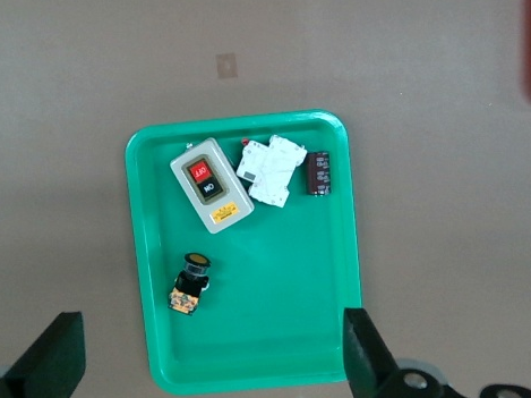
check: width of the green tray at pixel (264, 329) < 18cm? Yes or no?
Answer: no
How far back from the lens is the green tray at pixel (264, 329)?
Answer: Estimated at 0.556m.
